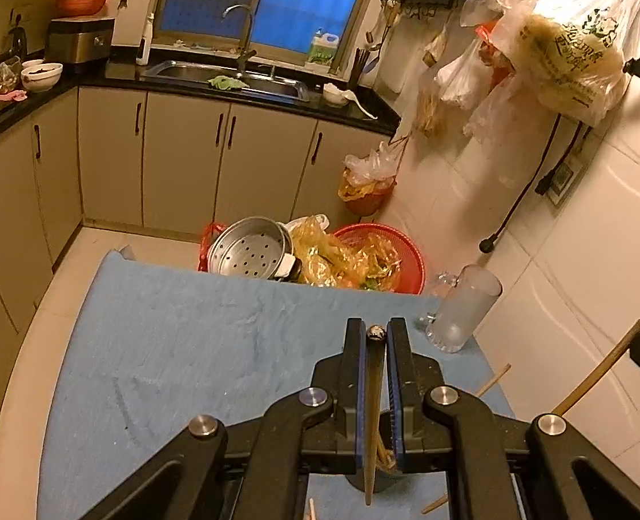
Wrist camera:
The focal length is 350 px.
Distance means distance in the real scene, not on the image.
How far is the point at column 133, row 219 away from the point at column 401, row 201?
4.2 ft

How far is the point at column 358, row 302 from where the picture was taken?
2.1 ft

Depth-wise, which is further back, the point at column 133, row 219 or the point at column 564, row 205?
The point at column 133, row 219

